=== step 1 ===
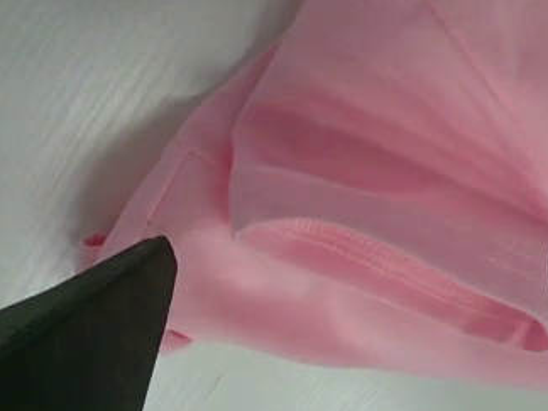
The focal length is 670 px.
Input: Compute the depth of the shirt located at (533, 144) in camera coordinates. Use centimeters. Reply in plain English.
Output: The distance from the camera to the shirt located at (533, 144) is 21.1 centimetres.
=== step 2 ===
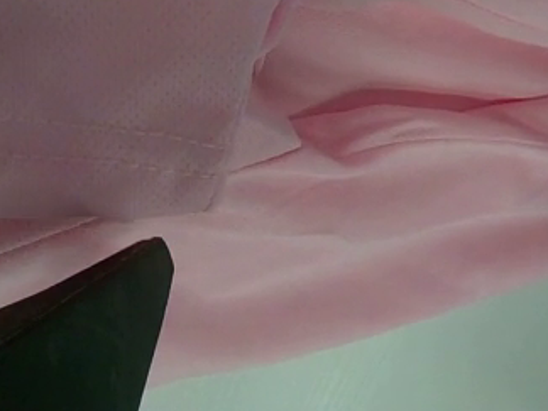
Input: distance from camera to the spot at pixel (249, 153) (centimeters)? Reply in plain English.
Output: The depth of the spot at pixel (249, 153) is 16.5 centimetres.
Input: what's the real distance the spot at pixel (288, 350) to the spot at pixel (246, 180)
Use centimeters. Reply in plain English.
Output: The 3D distance between the spot at pixel (288, 350) and the spot at pixel (246, 180) comes to 8.3 centimetres.
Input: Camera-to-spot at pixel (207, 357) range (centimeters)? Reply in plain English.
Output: In camera coordinates, the spot at pixel (207, 357) has a depth of 21.7 centimetres.
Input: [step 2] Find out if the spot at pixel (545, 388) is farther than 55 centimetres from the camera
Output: Nope.
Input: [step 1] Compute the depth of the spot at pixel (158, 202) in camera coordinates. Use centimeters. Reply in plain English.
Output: By my estimate, the spot at pixel (158, 202) is 20.7 centimetres from the camera.
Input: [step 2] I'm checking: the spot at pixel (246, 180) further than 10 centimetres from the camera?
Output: Yep.
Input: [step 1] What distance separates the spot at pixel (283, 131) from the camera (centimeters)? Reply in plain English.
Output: The camera sees the spot at pixel (283, 131) at a depth of 21.1 centimetres.
